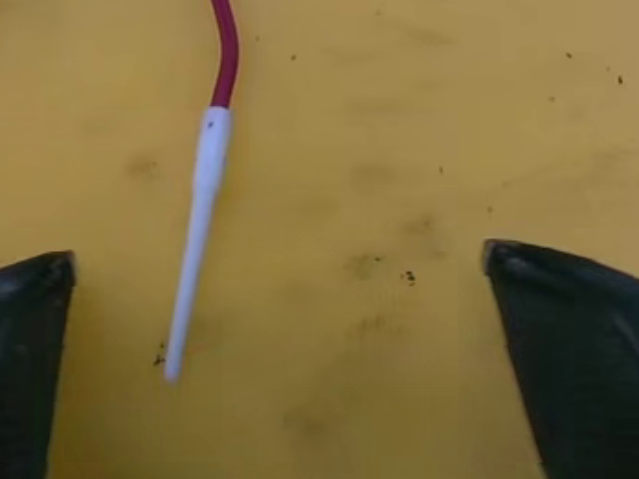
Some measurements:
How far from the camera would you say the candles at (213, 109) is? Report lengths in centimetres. 11.9 cm
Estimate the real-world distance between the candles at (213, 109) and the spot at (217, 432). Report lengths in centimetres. 5.3 cm
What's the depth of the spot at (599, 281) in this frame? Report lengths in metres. 0.088 m
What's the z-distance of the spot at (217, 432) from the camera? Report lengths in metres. 0.100 m
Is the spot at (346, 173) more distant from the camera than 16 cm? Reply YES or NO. NO
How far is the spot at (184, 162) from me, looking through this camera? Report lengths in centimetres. 11.6 cm
